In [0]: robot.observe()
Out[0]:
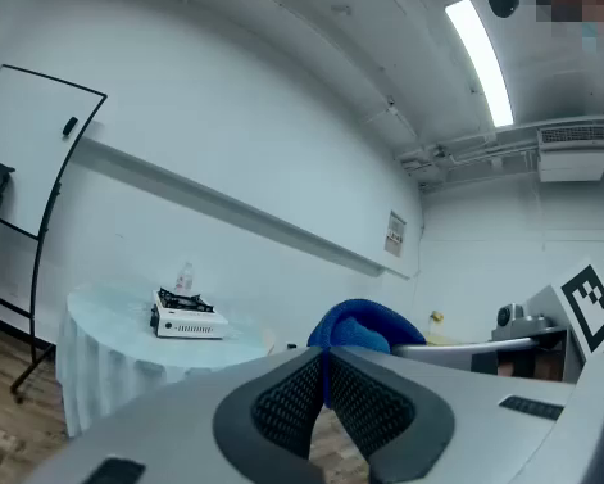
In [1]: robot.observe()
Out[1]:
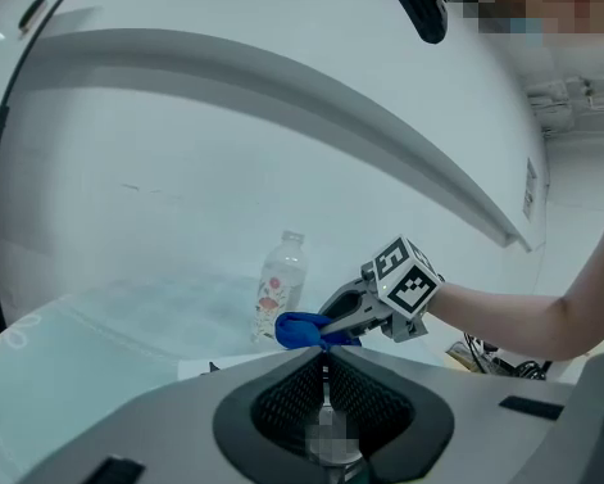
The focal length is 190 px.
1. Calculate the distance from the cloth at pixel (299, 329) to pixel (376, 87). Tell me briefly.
A straight line from the cloth at pixel (299, 329) to pixel (376, 87) would be 2.6 feet long.
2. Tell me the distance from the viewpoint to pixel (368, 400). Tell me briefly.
From the lens, pixel (368, 400) is about 0.2 feet away.
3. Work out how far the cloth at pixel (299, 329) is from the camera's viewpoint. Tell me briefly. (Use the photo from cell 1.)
Seen from the camera, the cloth at pixel (299, 329) lies at a depth of 0.9 feet.
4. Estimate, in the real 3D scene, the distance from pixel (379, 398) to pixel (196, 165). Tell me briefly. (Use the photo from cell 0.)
The straight-line distance between pixel (379, 398) and pixel (196, 165) is 4.8 feet.
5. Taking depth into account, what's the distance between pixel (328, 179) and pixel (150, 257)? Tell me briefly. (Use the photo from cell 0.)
The estimated distance from pixel (150, 257) to pixel (328, 179) is 5.3 feet.
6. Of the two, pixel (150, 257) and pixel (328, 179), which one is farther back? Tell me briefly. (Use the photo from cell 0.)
From the camera's viewpoint, the farther of pixel (150, 257) and pixel (328, 179) is pixel (328, 179).
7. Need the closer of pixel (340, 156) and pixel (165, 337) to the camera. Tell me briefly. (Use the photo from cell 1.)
Of the two, pixel (340, 156) and pixel (165, 337), the one nearest the camera is pixel (165, 337).
